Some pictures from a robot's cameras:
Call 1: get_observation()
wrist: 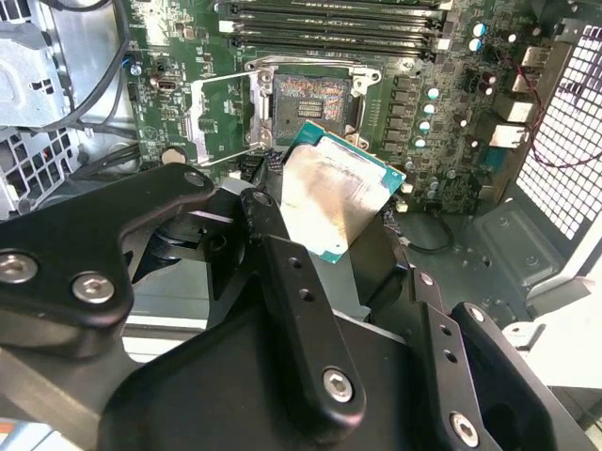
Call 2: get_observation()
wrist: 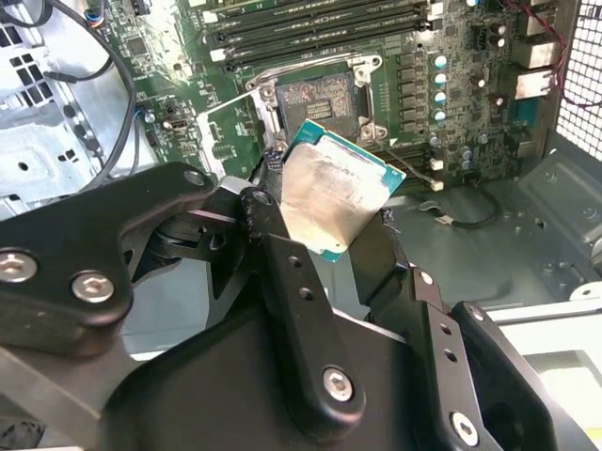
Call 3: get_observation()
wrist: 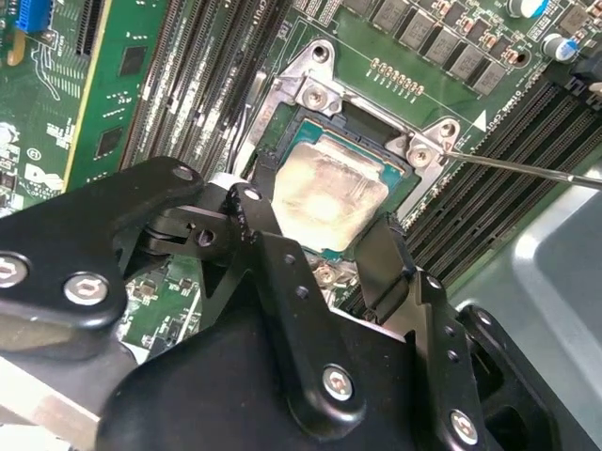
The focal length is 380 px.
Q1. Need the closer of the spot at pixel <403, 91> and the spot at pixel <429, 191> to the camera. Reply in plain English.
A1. Should be the spot at pixel <403, 91>.

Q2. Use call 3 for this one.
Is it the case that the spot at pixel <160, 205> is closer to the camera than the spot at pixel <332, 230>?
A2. yes

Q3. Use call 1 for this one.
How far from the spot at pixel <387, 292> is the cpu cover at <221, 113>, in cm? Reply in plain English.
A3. That's roughly 23.3 cm.

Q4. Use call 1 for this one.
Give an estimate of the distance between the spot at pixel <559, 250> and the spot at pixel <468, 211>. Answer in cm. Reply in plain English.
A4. They're about 11.7 cm apart.

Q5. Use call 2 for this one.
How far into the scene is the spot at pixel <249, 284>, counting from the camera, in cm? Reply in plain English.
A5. 9.2 cm from the camera.

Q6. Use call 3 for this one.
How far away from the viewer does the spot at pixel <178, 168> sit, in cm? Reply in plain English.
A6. Roughly 10.4 cm from the viewpoint.

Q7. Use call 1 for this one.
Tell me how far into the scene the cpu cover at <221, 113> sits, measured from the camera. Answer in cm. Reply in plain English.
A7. 30.0 cm, roughly.

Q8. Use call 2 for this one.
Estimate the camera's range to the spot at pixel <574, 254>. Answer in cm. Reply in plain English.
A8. Close to 21.8 cm.

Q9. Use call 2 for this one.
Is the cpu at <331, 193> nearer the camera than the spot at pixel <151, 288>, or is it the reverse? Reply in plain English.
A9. the cpu at <331, 193>

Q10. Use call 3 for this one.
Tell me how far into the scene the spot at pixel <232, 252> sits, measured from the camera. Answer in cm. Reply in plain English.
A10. Looks like 10.5 cm.

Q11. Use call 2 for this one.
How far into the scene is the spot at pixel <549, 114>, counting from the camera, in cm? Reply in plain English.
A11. Around 26.4 cm.

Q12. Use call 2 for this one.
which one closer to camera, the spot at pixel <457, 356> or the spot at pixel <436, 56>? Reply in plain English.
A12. The spot at pixel <457, 356> is nearer.

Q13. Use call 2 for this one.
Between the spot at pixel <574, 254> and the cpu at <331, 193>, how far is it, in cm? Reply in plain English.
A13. approx 17.0 cm

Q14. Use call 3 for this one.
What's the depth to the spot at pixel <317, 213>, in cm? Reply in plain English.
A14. Estimated at 15.1 cm.

